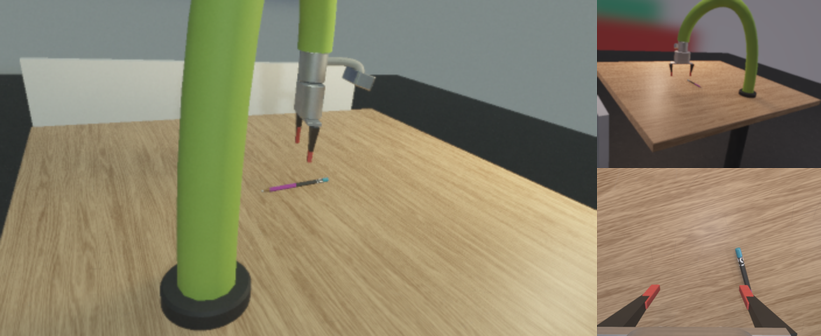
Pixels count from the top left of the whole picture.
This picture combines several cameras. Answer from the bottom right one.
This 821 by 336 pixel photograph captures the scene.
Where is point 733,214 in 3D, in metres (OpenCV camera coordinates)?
(0.031, -0.047, 0.155)

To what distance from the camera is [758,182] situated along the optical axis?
147 millimetres

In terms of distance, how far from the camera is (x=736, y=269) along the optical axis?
0.176m

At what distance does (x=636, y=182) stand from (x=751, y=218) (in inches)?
5.59

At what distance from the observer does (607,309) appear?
0.185m

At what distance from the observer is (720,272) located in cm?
17.6

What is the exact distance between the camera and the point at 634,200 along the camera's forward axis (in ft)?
0.480

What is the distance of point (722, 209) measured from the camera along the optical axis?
0.153 meters

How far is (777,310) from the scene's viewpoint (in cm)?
19.8

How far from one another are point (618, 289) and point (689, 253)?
115 mm

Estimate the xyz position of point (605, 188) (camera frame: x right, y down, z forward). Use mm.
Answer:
(-118, -72, 142)

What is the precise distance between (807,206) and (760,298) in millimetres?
140

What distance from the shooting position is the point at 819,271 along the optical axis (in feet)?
0.598

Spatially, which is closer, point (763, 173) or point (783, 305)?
point (763, 173)

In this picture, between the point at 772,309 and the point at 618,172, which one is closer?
the point at 618,172

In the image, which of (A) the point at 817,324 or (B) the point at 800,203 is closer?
(B) the point at 800,203

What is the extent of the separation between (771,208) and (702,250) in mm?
102
